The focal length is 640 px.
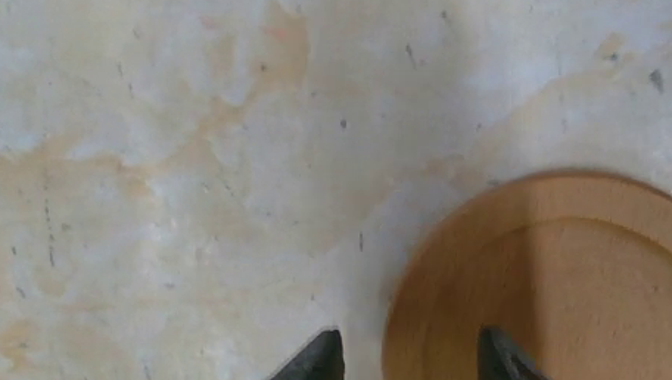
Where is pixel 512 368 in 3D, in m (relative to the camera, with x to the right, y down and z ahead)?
(0.032, 0.032, 0.109)

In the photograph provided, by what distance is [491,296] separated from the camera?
0.149 m

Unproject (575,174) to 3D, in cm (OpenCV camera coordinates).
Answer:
(5.6, -0.4, 14.4)

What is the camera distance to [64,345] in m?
0.185

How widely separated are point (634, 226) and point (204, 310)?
0.111 metres

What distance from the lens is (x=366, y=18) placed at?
15.7 centimetres

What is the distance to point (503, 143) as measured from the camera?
149mm

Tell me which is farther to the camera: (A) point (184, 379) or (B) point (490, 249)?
(A) point (184, 379)

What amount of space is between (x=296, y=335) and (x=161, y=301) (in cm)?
3.8

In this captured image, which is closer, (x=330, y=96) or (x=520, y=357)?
(x=520, y=357)

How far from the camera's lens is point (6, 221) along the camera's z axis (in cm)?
18.8

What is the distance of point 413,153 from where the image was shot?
15.5 cm

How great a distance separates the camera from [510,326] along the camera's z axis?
0.147m

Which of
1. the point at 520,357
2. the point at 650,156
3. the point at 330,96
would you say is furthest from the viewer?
the point at 330,96

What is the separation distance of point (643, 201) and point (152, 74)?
0.409 ft

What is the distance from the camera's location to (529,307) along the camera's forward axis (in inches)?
5.74

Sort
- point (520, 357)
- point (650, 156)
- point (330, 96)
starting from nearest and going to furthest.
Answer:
point (520, 357), point (650, 156), point (330, 96)

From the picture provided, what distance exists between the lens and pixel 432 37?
6.00 inches

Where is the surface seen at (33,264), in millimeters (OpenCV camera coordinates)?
(-82, 21, 186)

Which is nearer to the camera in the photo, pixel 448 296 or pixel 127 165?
pixel 448 296

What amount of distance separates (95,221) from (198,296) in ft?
0.113

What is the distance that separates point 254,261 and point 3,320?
7.8 centimetres

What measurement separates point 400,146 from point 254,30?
0.151ft
